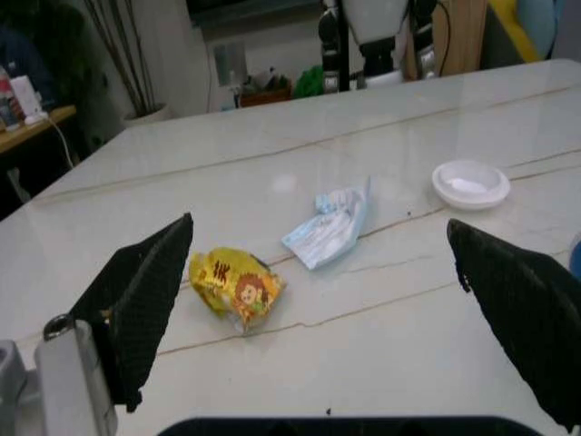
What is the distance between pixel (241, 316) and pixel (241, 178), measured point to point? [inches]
11.7 inches
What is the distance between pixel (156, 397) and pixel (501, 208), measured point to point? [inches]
17.0 inches
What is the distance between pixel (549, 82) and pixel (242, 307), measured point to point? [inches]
31.1 inches
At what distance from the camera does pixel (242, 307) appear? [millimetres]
292 millimetres
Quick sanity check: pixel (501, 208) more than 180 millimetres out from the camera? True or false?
true
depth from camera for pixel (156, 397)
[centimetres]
26.6 centimetres
